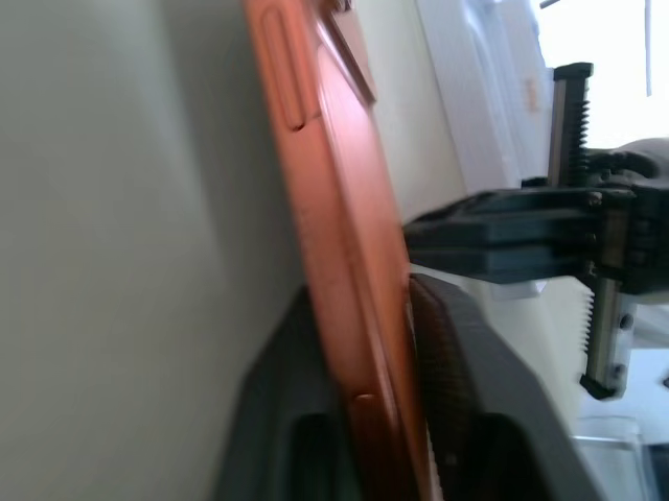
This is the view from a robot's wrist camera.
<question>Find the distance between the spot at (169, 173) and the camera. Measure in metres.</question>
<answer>approximately 0.083 metres</answer>
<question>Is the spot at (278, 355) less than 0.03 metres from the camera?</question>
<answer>no</answer>
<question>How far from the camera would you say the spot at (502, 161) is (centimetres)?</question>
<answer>approximately 24.6 centimetres</answer>
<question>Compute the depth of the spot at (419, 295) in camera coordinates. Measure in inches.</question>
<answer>approximately 3.3 inches</answer>
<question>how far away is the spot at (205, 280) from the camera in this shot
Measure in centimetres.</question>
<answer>approximately 8.3 centimetres</answer>
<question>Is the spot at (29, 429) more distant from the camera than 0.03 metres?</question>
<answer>yes</answer>
